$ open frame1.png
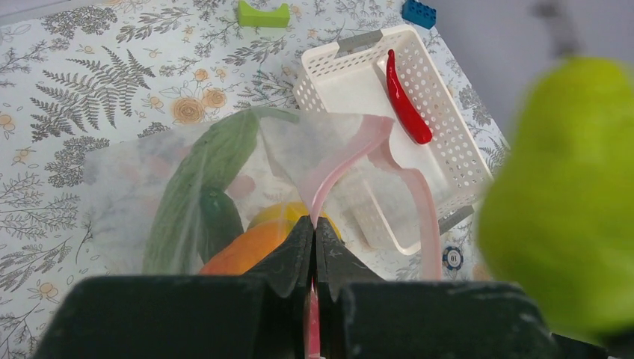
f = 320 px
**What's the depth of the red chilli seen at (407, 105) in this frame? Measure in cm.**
53.6 cm

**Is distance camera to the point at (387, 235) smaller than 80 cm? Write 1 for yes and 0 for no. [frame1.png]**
1

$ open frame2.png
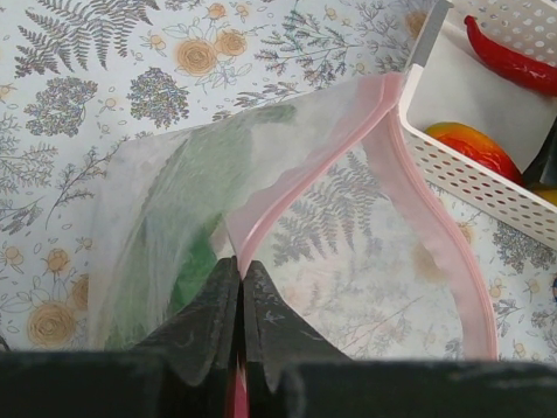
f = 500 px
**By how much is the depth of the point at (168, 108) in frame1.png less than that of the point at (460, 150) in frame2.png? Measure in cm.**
8.4 cm

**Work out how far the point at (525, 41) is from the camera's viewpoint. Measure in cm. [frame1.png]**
55.6 cm

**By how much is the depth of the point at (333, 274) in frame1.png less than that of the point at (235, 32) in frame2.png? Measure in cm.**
43.7 cm

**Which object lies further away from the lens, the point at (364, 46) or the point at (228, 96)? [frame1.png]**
the point at (364, 46)

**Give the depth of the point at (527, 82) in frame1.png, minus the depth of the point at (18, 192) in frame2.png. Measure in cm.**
15.8 cm

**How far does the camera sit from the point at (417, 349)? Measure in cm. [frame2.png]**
49.7 cm

